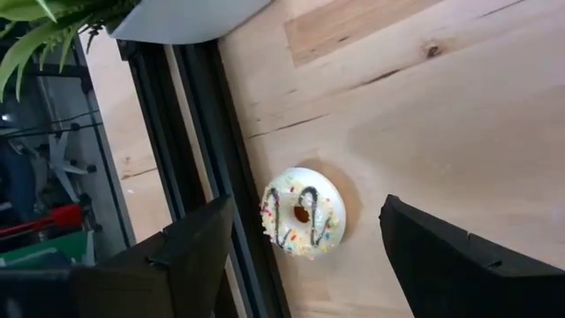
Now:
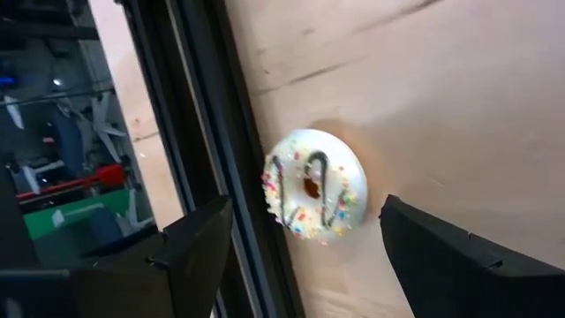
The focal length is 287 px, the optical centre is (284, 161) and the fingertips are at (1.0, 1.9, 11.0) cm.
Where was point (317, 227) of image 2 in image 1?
[306, 246]
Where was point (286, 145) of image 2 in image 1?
[283, 180]
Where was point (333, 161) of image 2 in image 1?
[321, 194]
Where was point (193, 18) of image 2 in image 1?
[198, 78]
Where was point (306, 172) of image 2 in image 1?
[299, 202]
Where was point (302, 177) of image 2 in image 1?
[294, 206]
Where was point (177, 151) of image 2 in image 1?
[175, 185]
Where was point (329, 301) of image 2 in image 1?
[315, 310]
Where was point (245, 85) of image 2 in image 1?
[240, 130]
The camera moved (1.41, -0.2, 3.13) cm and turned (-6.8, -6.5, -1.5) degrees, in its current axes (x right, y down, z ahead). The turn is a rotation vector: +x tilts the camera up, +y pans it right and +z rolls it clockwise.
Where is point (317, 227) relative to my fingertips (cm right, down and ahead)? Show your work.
Same point in image 1: (306, 246)
Lens distortion: small
With the camera's turn undone = (306, 246) rotated by (6.8, 6.5, 1.5) degrees = (336, 212)
Disparity in x = 336 - 317 = 19 px
Pixels from centre = 336 - 284 = 52 px
Depth = (focal length * move right - pixels from centre * move ahead) / disparity = (287 * 1.41 - 52 * 3.13) / 19 = (404.67 - 162.76) / 19 = 241.91 / 19 = 12.7 cm
Right of the camera = (x - centre x) * depth / focal length = (317 - 284) * 12.7 / 287 = 1.5 cm
Down from the camera = (y - centre y) * depth / focal length = (227 - 161) * 12.7 / 287 = 2.9 cm
Offset = (right, down, depth) - fingertips = (1.5, 2.9, 12.7) - (1.0, 1.9, 11.0) = (0.5, 1.0, 1.7) cm
Between the fingers? maybe
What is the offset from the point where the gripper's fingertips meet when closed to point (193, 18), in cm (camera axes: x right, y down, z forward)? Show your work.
Same point in image 1: (198, 78)
Lens distortion: small
With the camera's turn undone = (198, 78) rotated by (6.8, 6.5, 1.5) degrees = (232, 41)
Disparity in x = 232 - 193 = 39 px
Pixels from centre = 232 - 284 = -52 px
Depth = (focal length * move right - pixels from centre * move ahead) / disparity = (287 * 1.41 - (-52) * 3.13) / 39 = (404.67 - (-162.76)) / 39 = 567.43 / 39 = 14.5 cm
Right of the camera = (x - centre x) * depth / focal length = (193 - 284) * 14.5 / 287 = -4.6 cm
Down from the camera = (y - centre y) * depth / focal length = (18 - 161) * 14.5 / 287 = -7.2 cm
Offset = (right, down, depth) - fingertips = (-4.6, -7.2, 14.5) - (1.0, 1.9, 11.0) = (-5.6, -9.1, 3.5) cm
Between the fingers? no
